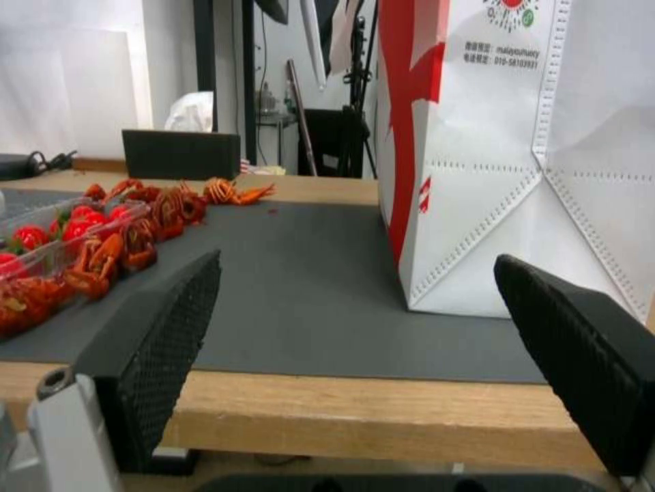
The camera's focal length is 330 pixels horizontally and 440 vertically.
The distance between the lens and point x=327, y=230 is 18.4 in.
The camera is separated from point x=370, y=387 by 8.2 in.
The segment joining point x=415, y=137 and point x=370, y=387 has a length of 6.1 in.
Comparing point x=415, y=137 and point x=124, y=143, the more distant object is point x=124, y=143.
